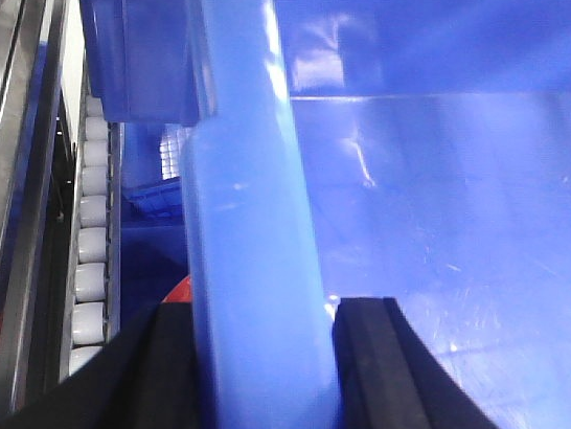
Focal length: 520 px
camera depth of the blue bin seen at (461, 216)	0.31 meters
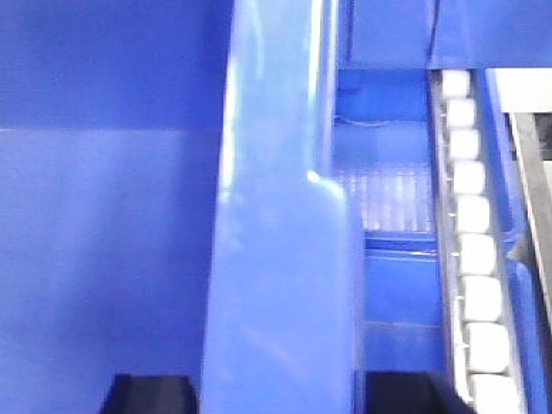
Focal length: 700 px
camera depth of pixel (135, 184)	0.31 meters
